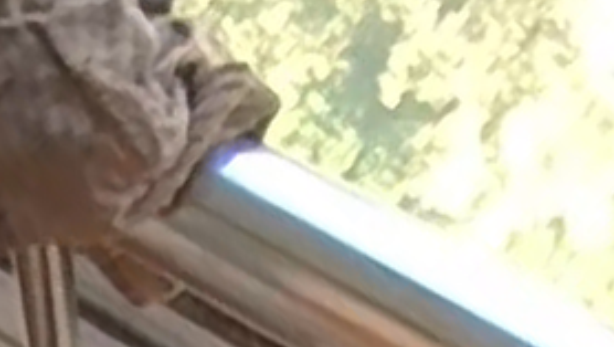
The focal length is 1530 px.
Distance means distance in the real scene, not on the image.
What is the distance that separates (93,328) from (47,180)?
25.7cm

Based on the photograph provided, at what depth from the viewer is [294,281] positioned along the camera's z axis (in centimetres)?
45.1

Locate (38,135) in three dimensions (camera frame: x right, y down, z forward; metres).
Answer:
(-0.075, -0.011, 0.424)

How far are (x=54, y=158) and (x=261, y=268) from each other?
0.07 m

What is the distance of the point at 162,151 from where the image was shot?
42.3cm

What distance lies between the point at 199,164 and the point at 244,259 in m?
0.03

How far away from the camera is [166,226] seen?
0.44 metres

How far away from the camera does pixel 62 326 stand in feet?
2.01

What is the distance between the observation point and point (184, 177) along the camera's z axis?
0.44 metres

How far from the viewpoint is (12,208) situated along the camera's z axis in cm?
43.3

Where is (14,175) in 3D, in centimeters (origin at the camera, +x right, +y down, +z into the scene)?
(-8.3, 0.1, 43.0)

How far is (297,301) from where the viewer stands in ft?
1.49

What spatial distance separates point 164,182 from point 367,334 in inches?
3.10

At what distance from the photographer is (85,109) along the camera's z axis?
0.42m

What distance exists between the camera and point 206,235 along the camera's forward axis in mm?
444

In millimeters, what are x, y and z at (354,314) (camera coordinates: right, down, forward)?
(14, 42, 456)

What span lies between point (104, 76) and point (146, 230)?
4.8cm

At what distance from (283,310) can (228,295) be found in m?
0.02
